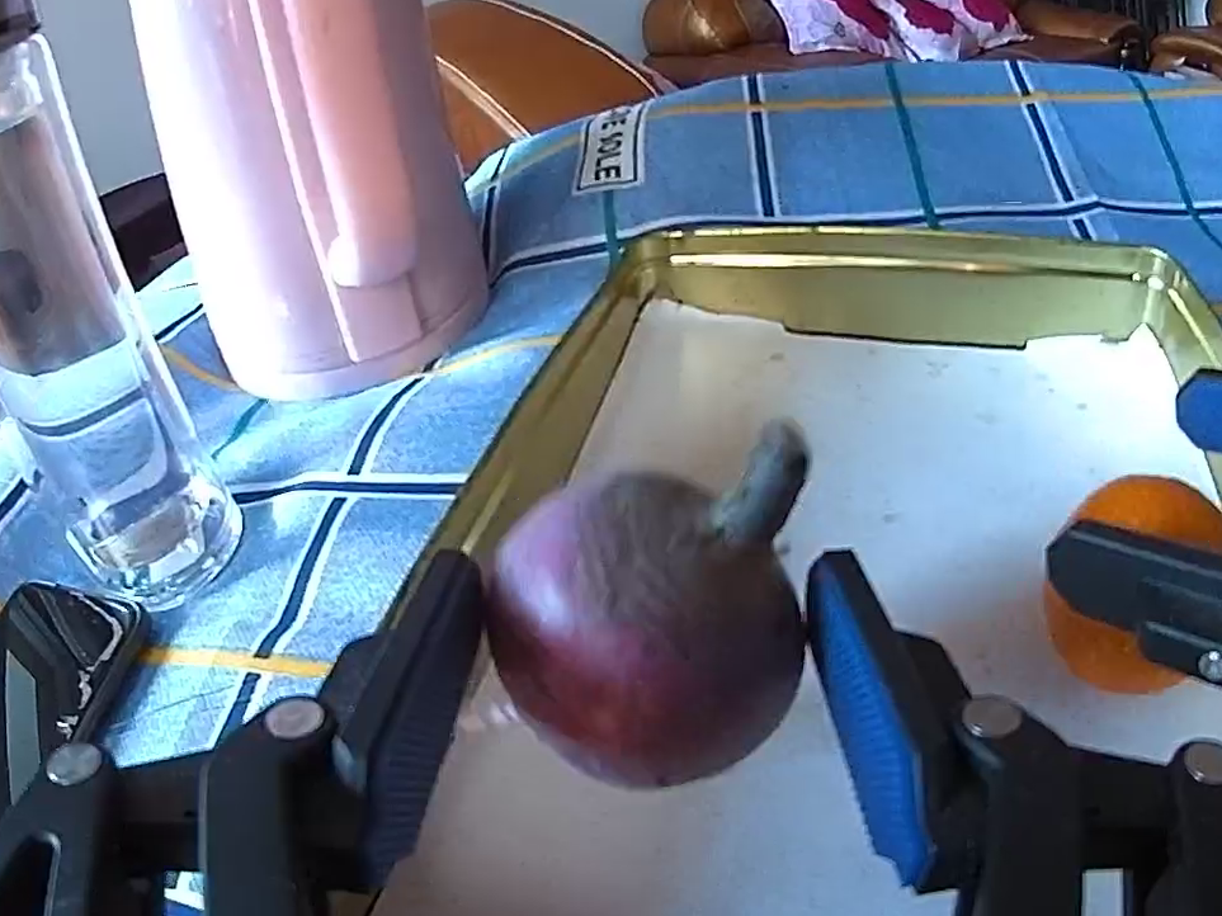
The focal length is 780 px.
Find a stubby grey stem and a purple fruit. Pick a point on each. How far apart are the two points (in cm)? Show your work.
Stubby grey stem: at (749, 515), depth ≈ 10.4 cm
Purple fruit: at (643, 618), depth ≈ 9.6 cm
Difference across the image ≈ 1.9 cm
Depth difference = 10.4 - 9.6 = 0.8 cm
Distance = sqrt(difference across the image^2 + depth difference^2) = sqrt(1.9^2 + 0.8^2) = 2.1 cm
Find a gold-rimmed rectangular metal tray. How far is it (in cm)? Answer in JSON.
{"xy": [967, 298], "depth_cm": 25.7}
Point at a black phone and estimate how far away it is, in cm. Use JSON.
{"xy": [43, 676], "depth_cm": 17.7}
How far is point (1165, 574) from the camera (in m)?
0.096
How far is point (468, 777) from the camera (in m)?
0.153
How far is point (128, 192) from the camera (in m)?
1.721
